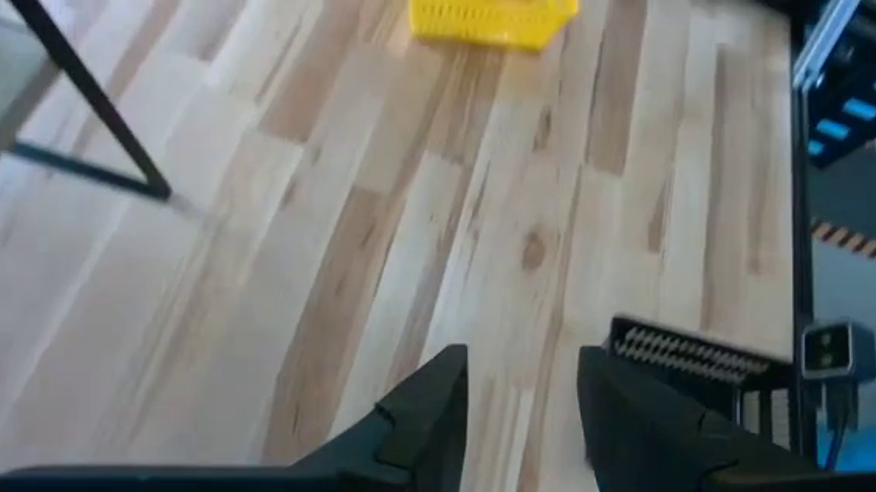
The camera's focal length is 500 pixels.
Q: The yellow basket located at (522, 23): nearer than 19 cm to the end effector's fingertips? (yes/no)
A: no
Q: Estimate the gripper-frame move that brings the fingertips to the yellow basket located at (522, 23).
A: right by 2.0 cm; up by 12.1 cm; forward by 40.4 cm
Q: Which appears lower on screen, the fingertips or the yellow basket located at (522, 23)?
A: the fingertips
